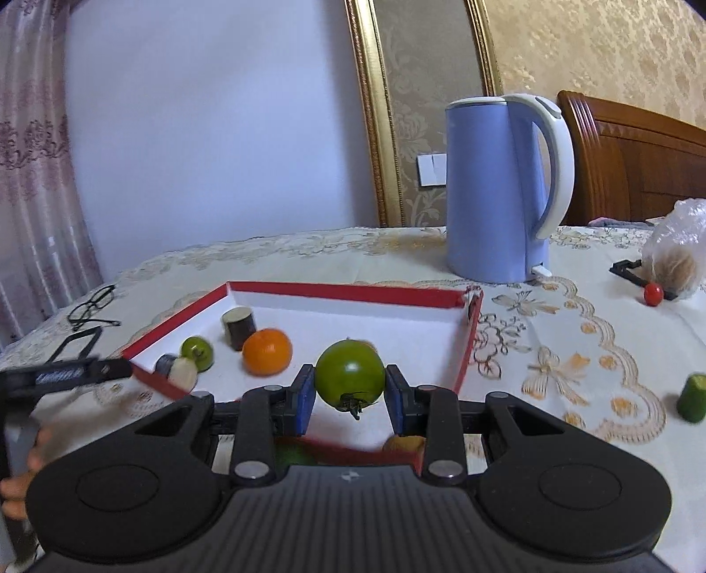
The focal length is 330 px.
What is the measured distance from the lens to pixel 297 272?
512 mm

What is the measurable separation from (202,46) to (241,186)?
0.55m

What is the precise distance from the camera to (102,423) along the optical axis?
0.23 m

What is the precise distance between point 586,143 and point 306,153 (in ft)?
2.86

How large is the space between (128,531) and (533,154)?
42.6 centimetres

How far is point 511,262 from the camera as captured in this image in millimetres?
366

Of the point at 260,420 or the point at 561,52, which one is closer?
the point at 260,420

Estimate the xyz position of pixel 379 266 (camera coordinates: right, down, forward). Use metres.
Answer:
(0.044, -0.041, 0.485)

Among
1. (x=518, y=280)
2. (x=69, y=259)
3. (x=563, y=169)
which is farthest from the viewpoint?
(x=69, y=259)

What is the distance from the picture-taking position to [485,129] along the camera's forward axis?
321mm

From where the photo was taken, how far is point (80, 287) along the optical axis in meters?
1.07

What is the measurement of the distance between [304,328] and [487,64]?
0.89 m

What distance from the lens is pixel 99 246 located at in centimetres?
111.4

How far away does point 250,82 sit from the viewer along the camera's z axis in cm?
86.1

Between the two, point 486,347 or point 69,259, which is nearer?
point 486,347

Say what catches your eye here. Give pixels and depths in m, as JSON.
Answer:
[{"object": "orange", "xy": [267, 351], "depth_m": 0.270}]

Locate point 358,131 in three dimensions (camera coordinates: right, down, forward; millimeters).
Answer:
(27, -494, 915)

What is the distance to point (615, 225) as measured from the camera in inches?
28.13
